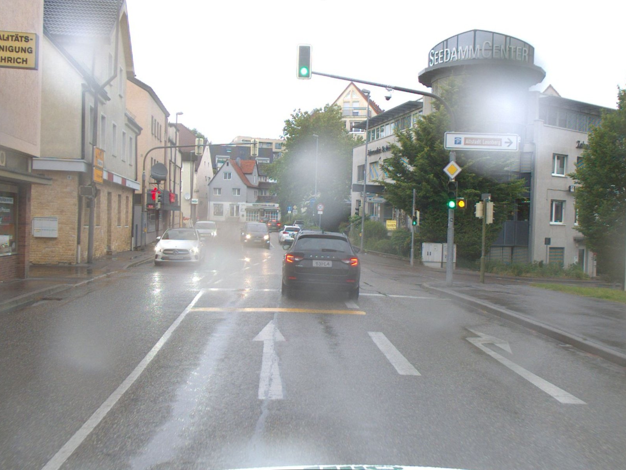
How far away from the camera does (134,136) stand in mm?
33599

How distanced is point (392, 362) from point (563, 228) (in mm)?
41159

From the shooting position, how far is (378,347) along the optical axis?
8455 mm

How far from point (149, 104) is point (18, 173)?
89.9 ft

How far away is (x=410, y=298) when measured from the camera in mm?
15425

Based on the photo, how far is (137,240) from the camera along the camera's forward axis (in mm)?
37365

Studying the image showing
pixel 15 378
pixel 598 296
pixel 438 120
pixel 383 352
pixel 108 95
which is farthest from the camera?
pixel 438 120

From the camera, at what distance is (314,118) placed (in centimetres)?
7262

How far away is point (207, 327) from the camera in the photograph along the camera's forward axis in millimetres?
9805

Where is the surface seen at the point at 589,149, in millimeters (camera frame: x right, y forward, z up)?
(11555, 26237, 3391)

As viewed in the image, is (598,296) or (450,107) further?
(450,107)

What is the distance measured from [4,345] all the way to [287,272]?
6100 millimetres

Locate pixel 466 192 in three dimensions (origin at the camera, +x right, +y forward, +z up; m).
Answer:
(9.07, 37.13, 2.40)

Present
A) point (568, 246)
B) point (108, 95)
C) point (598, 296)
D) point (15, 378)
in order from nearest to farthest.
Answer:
point (15, 378)
point (598, 296)
point (108, 95)
point (568, 246)

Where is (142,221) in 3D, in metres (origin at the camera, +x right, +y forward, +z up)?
(-11.11, 41.19, 0.81)

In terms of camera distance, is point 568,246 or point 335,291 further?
point 568,246

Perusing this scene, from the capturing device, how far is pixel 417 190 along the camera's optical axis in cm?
3823

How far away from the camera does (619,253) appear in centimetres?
2500

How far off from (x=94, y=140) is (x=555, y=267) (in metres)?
31.4

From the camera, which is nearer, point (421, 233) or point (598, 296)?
point (598, 296)

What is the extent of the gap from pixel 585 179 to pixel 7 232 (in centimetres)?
2156

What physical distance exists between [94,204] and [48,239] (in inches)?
78.1

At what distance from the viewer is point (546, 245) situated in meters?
44.8
